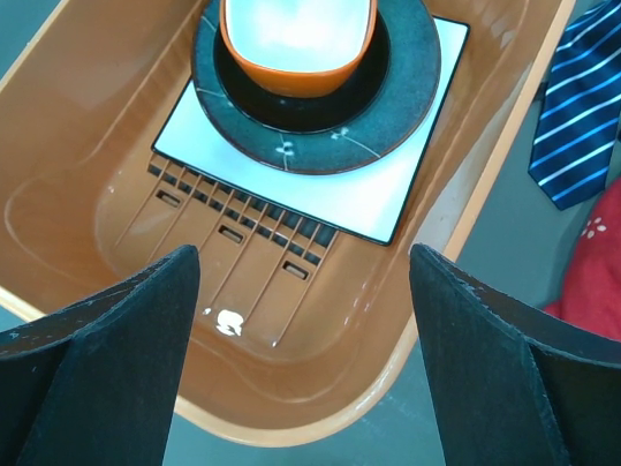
**Question:** Side offset from my fingertips to the bowl at pixel (298, 36)? Answer in a sentence.
**Answer:** The left-right offset of the bowl at pixel (298, 36) with respect to the end effector is 0.8 cm left.

**Question:** if the hand moves 50 cm straight ahead, does it still fall short of the bowl at pixel (298, 36)
**Answer:** Nope

